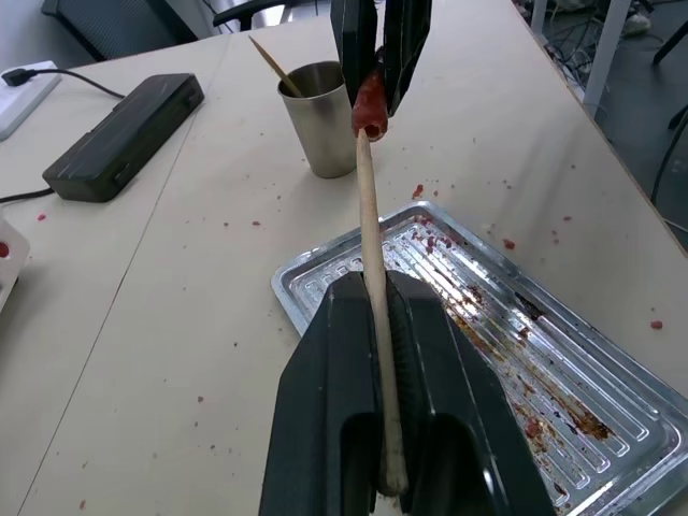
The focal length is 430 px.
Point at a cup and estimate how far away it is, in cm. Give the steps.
Position in the image: (320, 115)
Opposite edges: (306, 66), (335, 176)
Apparent size = √((335 - 306)² + (176 - 66)²) = 114 px
Actual size ≈ 9.4 cm
Depth = focal length · actual size / apparent size = 430 · 9.4 / 114 = 35.5 cm
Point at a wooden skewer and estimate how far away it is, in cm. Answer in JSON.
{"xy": [392, 468], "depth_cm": 6.5}
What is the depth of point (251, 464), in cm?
22.9
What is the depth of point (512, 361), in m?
0.230
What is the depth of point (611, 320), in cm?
23.9
